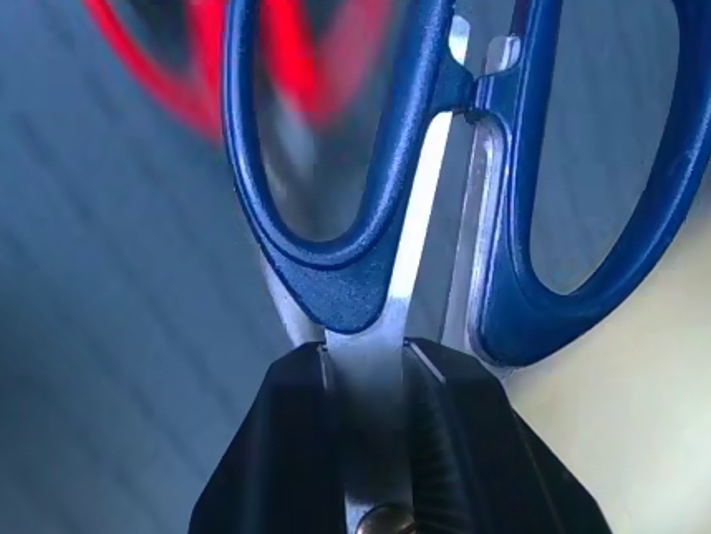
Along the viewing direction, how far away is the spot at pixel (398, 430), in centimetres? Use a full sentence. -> Along the camera's viewing axis, the spot at pixel (398, 430) is 9.0 cm out.
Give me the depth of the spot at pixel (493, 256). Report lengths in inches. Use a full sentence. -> The spot at pixel (493, 256) appears at a camera distance of 3.7 in.
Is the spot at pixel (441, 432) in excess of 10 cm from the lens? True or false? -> false
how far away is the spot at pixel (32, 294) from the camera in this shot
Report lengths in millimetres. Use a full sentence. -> The z-distance from the camera to the spot at pixel (32, 294) is 200 mm.
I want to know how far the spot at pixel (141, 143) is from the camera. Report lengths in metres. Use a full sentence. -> The distance between the lens and the spot at pixel (141, 143) is 0.202 m.
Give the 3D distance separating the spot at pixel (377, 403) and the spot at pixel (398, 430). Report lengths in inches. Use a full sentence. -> Taking depth into account, the spot at pixel (377, 403) and the spot at pixel (398, 430) are 0.2 in apart.
